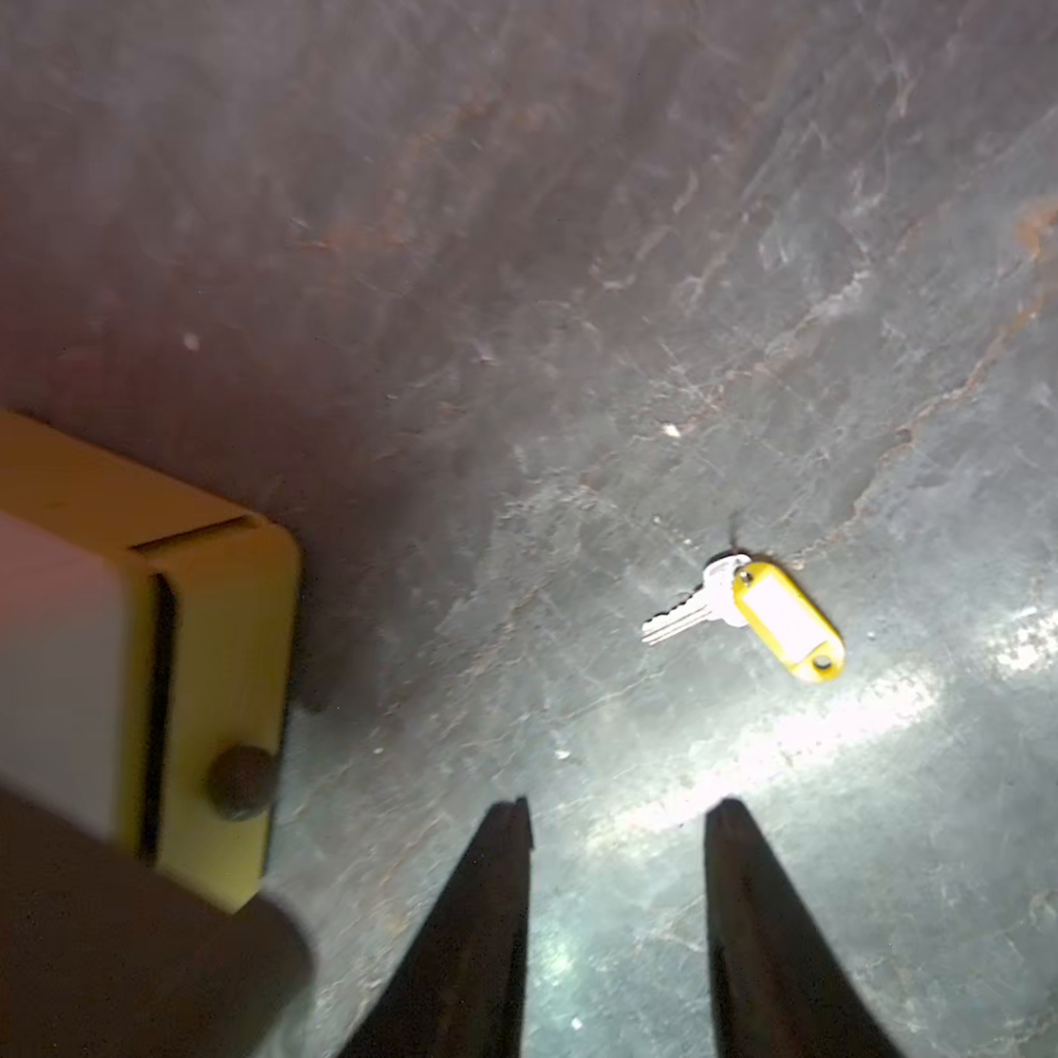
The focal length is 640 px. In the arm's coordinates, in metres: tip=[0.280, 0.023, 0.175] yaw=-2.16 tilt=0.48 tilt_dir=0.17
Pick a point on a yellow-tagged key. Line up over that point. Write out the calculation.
Yellow-tagged key: at (780, 613)
Spot straight below the gripper: (749, 576)
Error right in the picture ≈ 0.012 m
Error up in the picture ≈ -0.012 m
Picture right, in the arm's axes = (cos(yaw), sin(yaw)) = (cos(-2.16), sin(-2.16)) = (-0.556, -0.831)
Picture up, in the arm's axes = (-sin(yaw), cos(yaw)) = (0.831, -0.556)
Move = error right × picture right + error up × picture up = 0.012 × (-0.556, -0.831) + (-0.012) × (0.831, -0.556) = (-0.017, -0.003) m
Goal = tip + move = (0.280, 0.023) + (-0.017, -0.003) = (0.263, 0.020) m
Length of the move = √((-0.017)² + (-0.003)²) = 0.017 m
Lined up before the move (within 0.02 m)? 0.017 < 0.02, so yes
